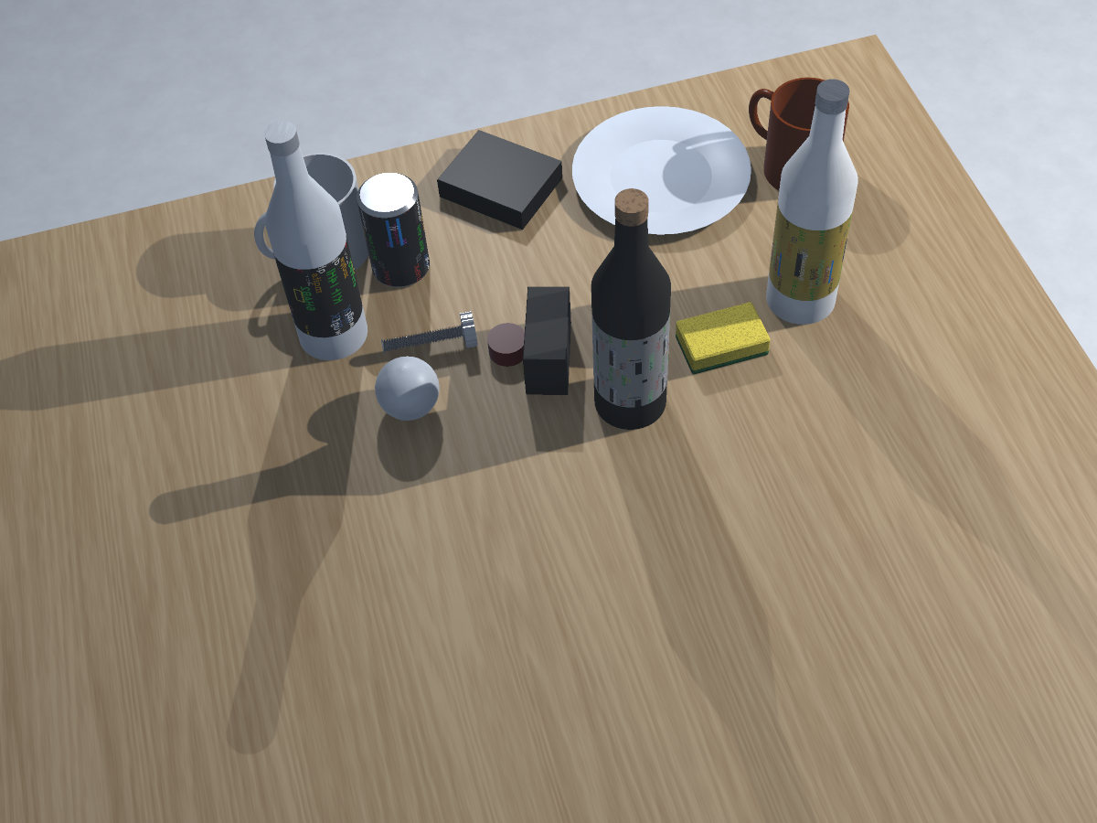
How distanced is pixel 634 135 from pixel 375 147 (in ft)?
3.477

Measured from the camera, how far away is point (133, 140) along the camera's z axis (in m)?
2.721

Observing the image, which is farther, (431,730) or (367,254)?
(367,254)

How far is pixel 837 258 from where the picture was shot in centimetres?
148.4

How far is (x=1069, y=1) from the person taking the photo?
283.7 cm

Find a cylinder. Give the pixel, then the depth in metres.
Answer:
(506, 344), 1.530 metres

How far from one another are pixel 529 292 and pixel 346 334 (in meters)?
0.201

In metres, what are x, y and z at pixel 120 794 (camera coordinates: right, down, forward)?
(-0.384, 0.343, 1.281)

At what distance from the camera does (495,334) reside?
1538 mm

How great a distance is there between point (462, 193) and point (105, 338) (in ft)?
1.426

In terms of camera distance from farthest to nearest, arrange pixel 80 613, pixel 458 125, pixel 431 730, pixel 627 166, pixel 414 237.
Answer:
pixel 458 125, pixel 627 166, pixel 414 237, pixel 80 613, pixel 431 730

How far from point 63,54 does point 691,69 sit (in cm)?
125.8

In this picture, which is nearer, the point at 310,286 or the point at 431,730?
the point at 431,730

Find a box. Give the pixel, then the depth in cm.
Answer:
(500, 179), 166.2 cm

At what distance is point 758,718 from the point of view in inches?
51.04

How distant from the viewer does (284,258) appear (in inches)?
56.24

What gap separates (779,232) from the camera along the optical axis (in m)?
1.474

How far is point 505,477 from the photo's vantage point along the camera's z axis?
4.785 feet

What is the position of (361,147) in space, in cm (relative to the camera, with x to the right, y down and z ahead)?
(-35.1, -49.5, 268.3)
